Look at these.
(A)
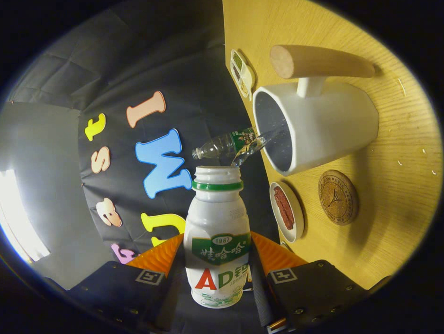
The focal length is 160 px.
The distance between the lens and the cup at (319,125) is 7.5 centimeters.
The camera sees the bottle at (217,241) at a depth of 9.2 centimeters.
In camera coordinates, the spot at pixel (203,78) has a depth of 78.4 centimeters.
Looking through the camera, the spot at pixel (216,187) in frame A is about 10.0 centimeters away.
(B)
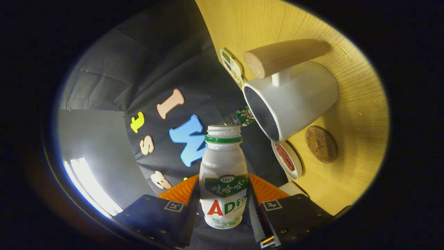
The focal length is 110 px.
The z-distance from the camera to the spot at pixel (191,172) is 81.9 centimeters.
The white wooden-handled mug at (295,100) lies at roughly 6.9 centimeters from the camera.
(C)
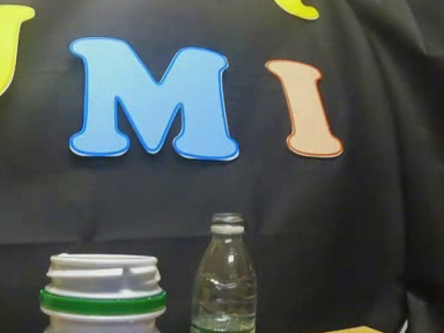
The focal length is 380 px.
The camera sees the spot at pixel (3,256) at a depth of 54.3 centimeters.
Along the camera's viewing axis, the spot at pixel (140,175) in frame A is 82.7 centimeters out.
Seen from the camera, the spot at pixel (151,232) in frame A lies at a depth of 81.2 centimeters.
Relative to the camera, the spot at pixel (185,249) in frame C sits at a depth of 71.1 centimeters.
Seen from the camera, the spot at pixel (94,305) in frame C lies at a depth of 8.6 centimeters.
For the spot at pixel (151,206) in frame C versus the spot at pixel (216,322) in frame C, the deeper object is the spot at pixel (151,206) in frame C.
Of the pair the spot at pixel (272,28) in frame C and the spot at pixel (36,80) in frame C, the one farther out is the spot at pixel (272,28) in frame C.
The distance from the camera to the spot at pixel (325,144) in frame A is 8.0 centimeters.
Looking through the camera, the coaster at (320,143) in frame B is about 12.8 centimeters away.
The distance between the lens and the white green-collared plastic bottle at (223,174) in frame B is 9.6 centimeters.
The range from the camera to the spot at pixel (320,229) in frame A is 21.1 centimeters.
